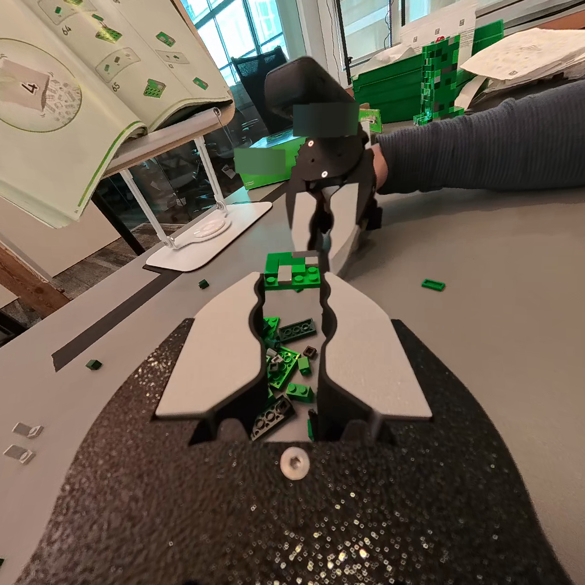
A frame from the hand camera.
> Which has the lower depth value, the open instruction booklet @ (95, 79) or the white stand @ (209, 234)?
The open instruction booklet is closer.
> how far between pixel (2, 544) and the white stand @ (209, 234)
About 391 mm.
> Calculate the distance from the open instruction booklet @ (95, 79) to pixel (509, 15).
The distance is about 4417 mm.
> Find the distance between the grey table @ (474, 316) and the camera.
Roughly 179 mm.
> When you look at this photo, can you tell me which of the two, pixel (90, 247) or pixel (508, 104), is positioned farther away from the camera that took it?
Pixel (90, 247) is the more distant one.
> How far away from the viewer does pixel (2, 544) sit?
Close to 158 mm.
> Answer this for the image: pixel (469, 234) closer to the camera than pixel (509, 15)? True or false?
true
